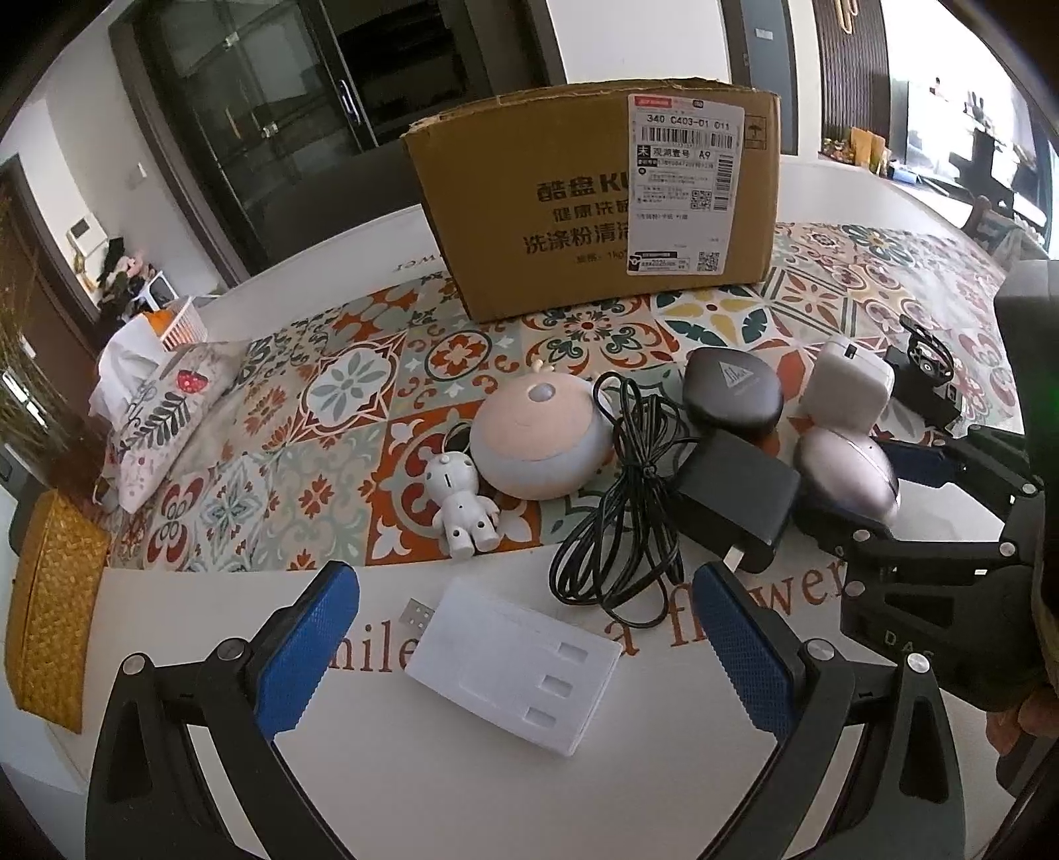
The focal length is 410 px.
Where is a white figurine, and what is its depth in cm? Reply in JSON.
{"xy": [468, 518], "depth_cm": 17.7}
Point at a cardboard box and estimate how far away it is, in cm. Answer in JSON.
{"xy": [523, 177], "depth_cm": 19.6}
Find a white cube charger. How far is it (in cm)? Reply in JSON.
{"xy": [851, 384], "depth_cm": 14.7}
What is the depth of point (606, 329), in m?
0.26
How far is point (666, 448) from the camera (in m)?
0.19
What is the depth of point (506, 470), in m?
0.18
